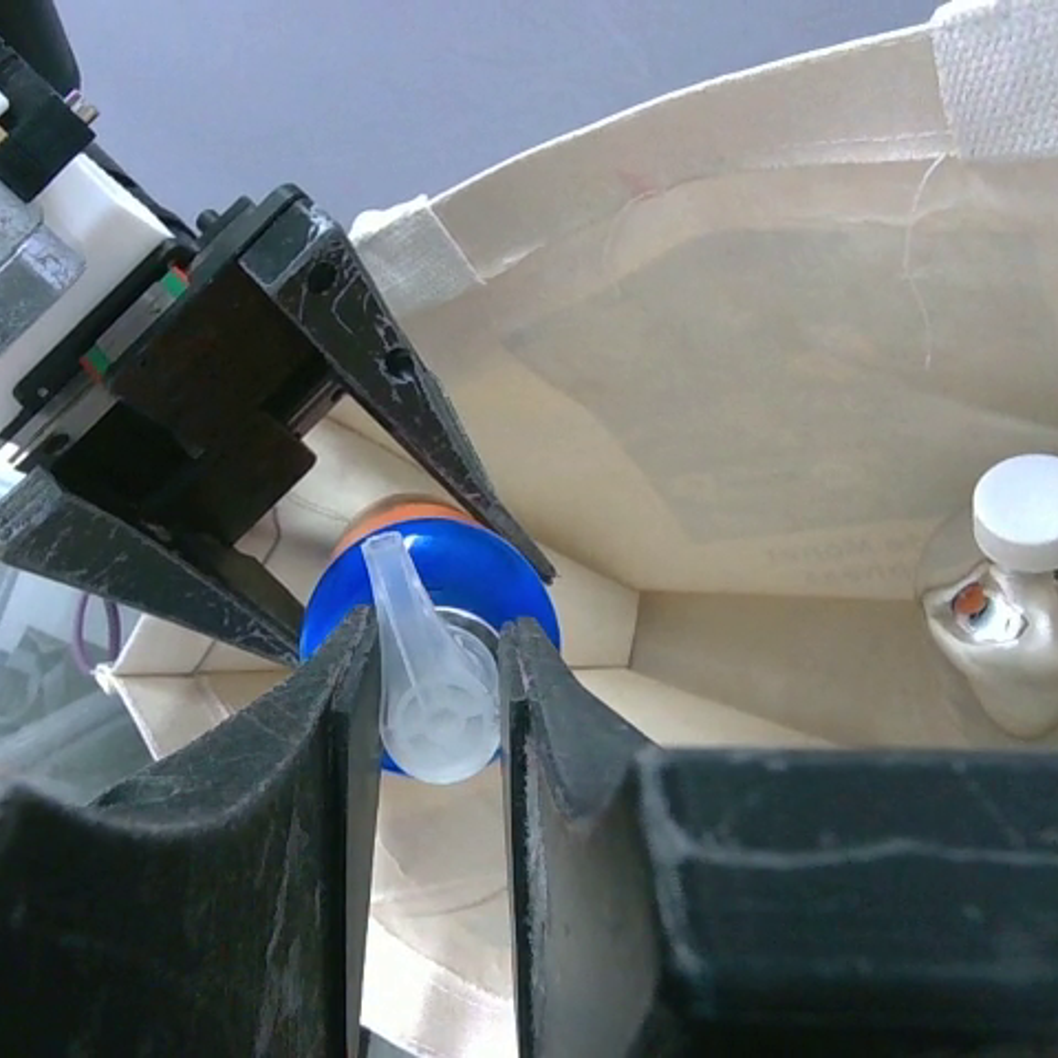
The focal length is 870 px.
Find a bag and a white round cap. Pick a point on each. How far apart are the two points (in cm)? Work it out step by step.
Bag: at (739, 329), depth ~ 29.2 cm
White round cap: at (1032, 505), depth ~ 24.8 cm
Offset across the image ~ 9.4 cm
Depth offset = 29.2 - 24.8 = 4.4 cm
Straight-line distance = sqrt(offset across the image**2 + depth offset**2) = sqrt(9.4**2 + 4.4**2) = 10.4 cm
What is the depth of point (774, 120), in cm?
20.7
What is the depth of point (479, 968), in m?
0.23
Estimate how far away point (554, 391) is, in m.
0.34
